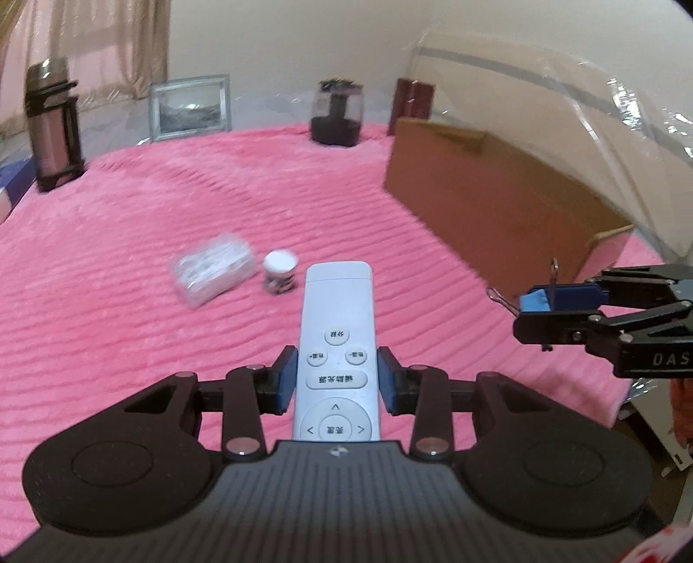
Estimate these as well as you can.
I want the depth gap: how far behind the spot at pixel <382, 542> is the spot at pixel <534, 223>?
The depth offset of the spot at pixel <534, 223> relative to the spot at pixel <382, 542> is 24.4 centimetres.
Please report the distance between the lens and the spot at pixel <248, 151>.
Along the camera's viewing axis, the spot at pixel <248, 151> is 59.9 centimetres out.
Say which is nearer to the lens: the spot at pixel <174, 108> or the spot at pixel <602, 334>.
Checking the spot at pixel <174, 108> against the spot at pixel <602, 334>, the one with less depth is the spot at pixel <602, 334>.
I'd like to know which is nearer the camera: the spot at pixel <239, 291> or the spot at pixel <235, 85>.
Of the spot at pixel <239, 291> and the spot at pixel <235, 85>, the one in front from the camera's view is the spot at pixel <239, 291>.
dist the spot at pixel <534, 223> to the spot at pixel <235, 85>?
As the crow flies, the spot at pixel <534, 223> to the spot at pixel <235, 85> is 132.9 centimetres.
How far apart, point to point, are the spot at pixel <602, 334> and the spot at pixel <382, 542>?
Going straight from the spot at pixel <602, 334> to the spot at pixel <382, 542> covers 14.4 centimetres.
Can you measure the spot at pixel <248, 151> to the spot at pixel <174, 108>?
The spot at pixel <248, 151> and the spot at pixel <174, 108> sit about 30.6 centimetres from each other.
